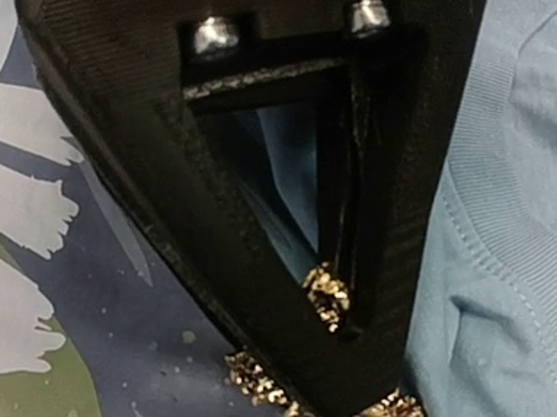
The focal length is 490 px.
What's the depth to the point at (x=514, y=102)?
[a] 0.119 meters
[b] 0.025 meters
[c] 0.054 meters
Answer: [a]
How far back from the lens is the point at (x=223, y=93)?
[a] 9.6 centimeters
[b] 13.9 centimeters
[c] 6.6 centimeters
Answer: [c]
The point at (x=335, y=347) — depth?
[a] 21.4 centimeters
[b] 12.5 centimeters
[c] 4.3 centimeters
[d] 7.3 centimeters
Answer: [d]
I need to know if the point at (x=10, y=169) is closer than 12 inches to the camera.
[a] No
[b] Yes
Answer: [b]
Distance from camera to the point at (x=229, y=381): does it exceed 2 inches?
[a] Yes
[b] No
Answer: [a]
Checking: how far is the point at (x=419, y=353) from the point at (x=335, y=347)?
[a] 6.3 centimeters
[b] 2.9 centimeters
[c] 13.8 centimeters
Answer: [b]
